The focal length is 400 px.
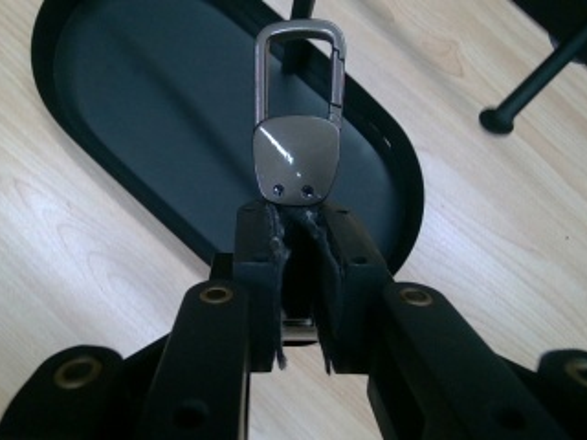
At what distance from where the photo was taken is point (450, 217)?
30.1 cm

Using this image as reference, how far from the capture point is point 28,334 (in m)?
0.262

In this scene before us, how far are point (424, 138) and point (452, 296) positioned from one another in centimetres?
11.7

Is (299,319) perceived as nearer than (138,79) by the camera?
Yes

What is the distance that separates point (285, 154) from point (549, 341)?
292 millimetres

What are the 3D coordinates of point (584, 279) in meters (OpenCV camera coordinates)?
(0.212, 0.044, 0.310)

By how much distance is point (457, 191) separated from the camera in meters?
0.304

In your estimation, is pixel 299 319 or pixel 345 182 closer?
pixel 299 319

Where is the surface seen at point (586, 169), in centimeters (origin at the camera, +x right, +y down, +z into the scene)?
(21.8, -3.8, 31.6)

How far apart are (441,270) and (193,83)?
8.84 inches

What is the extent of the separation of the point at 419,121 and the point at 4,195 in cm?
30.6

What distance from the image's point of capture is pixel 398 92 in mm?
304

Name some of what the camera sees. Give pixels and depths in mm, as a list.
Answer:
- metal carabiner keychain [298, 138]: 103 mm
- tray [149, 138]: 277 mm

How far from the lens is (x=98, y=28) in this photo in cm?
27.8

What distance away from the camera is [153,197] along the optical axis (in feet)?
0.904

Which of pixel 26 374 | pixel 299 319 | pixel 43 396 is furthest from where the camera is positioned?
pixel 26 374

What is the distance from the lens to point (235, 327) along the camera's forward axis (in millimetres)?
66

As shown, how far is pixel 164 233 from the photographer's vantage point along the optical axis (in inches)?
10.88
